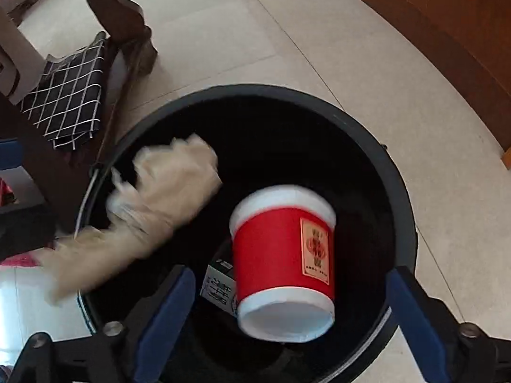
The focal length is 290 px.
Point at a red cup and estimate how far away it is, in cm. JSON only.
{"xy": [282, 227], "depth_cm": 17.6}
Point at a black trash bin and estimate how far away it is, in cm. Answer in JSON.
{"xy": [269, 135], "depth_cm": 26.8}
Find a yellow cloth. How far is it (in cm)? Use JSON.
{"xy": [177, 177], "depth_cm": 18.9}
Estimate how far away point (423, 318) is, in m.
0.077
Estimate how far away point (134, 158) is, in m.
0.225
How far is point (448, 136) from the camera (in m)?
0.493
